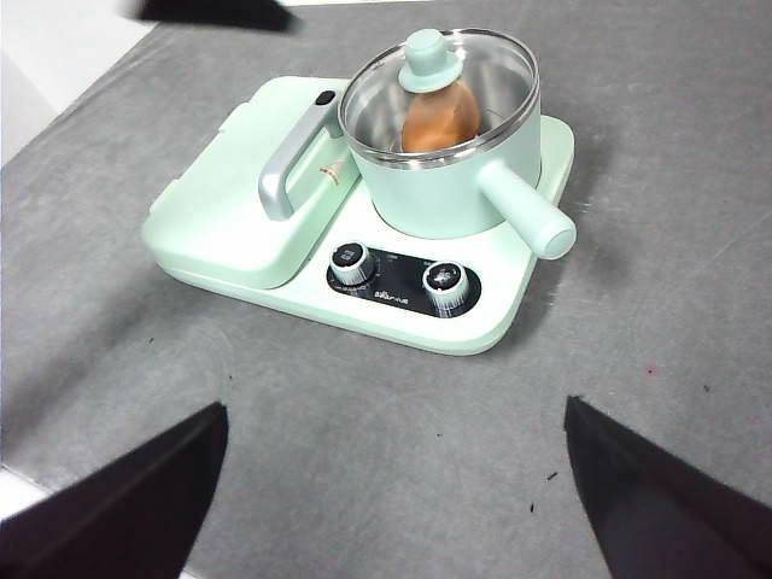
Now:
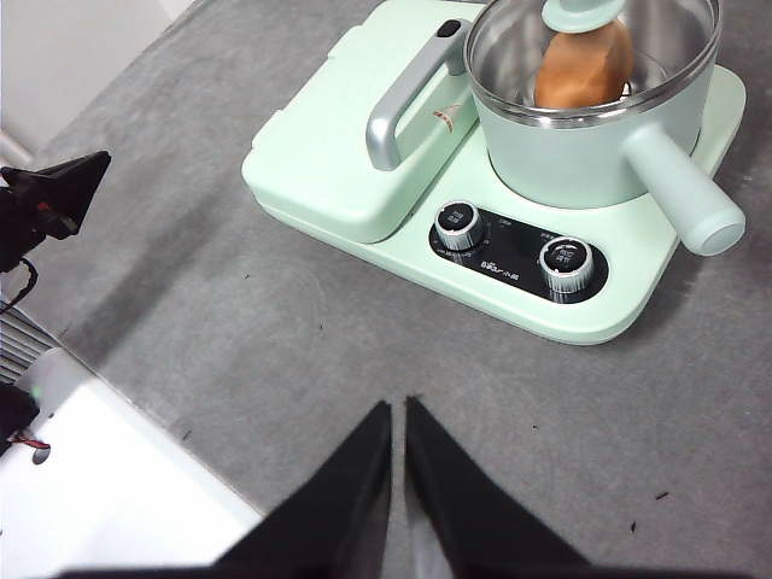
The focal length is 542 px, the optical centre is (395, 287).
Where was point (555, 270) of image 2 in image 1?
[438, 289]
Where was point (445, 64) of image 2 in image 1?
[325, 127]
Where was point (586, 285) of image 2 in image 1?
[465, 299]
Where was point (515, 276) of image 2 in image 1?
[405, 301]
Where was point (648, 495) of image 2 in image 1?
[540, 477]
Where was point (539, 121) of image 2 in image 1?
[408, 164]
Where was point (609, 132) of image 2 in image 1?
[464, 168]
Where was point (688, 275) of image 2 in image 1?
[550, 288]
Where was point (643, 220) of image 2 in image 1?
[504, 243]
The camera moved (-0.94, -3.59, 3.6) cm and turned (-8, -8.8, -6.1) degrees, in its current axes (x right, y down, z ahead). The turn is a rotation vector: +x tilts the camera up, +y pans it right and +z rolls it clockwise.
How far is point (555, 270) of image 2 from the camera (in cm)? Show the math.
Match in image 1: (438, 289)
Lens distortion: small
With the camera's turn undone = (438, 289) rotated by (8, 8.8, 6.1) degrees = (528, 221)
Disparity in y = 221 - 270 = -49 px
Pixels from centre = 221 - 287 = -66 px
Depth = (focal length · move down - pixels from centre · move ahead) / disparity = (542 · (-3.59) - (-66) · 3.6) / (-49) = (-1945.78 - (-237.6)) / (-49) = -1708.18 / (-49) = 34.9 cm
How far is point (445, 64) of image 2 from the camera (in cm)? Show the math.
Match in image 1: (325, 127)
Lens distortion: small
With the camera's turn undone = (325, 127) rotated by (8, 8.8, 6.1) degrees = (429, 39)
Disparity in y = 39 - 64 = -25 px
Pixels from centre = 39 - 287 = -248 px
Depth = (focal length · move down - pixels from centre · move ahead) / disparity = (542 · (-3.59) - (-248) · 3.6) / (-25) = (-1945.78 - (-892.8)) / (-25) = -1052.98 / (-25) = 42.1 cm
